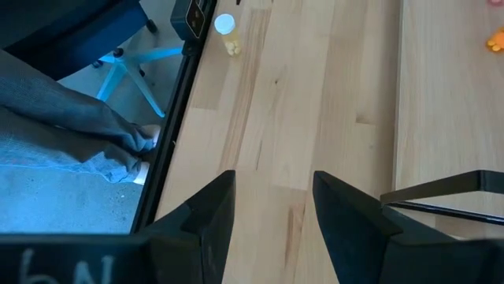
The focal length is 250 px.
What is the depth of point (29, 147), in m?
0.710
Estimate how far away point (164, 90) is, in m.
1.261
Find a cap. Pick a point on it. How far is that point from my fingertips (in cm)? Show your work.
Where the fingertips would meet: pixel (276, 183), depth ≈ 10.9 cm
Cap: pixel (224, 20), depth ≈ 33.3 cm
Ahead = object depth - fingertip depth = 33.3 - 10.9 = 22.4 cm
Right of the fingertips ≈ -4.6 cm
Down from the fingertips ≈ -17.7 cm
Distance = sqrt(ahead^2 + right^2 + down^2) = sqrt(22.4^2 + (-4.6)^2 + (-17.7)^2) = 28.9 cm
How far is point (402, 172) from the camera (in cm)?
25.9
